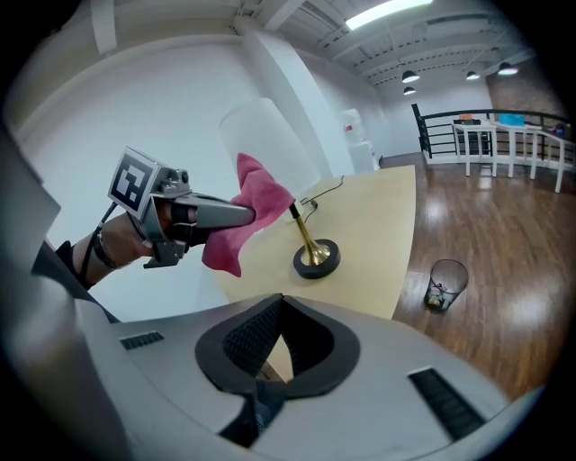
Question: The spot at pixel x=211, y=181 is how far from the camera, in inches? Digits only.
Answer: 34.7

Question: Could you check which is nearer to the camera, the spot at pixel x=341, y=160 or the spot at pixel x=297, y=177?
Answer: spot at pixel x=297, y=177

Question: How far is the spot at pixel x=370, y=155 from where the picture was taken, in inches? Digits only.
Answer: 59.5

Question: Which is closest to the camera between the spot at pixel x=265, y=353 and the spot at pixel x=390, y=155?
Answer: spot at pixel x=265, y=353

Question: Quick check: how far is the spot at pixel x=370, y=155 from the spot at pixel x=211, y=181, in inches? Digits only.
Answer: 75.1

